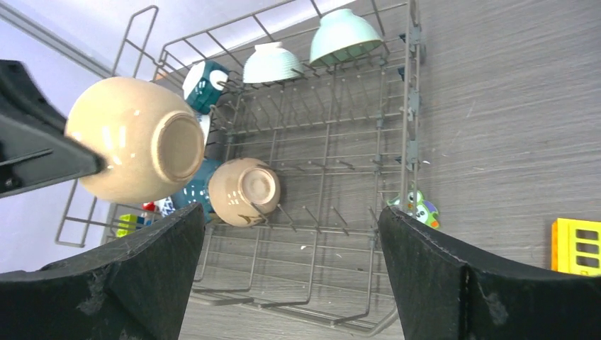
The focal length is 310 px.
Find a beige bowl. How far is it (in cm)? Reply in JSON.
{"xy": [132, 120], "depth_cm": 22.9}
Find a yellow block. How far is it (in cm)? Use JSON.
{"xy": [575, 234], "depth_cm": 32.8}
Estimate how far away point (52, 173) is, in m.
0.228
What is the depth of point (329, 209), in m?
0.511
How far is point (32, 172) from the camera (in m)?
0.228
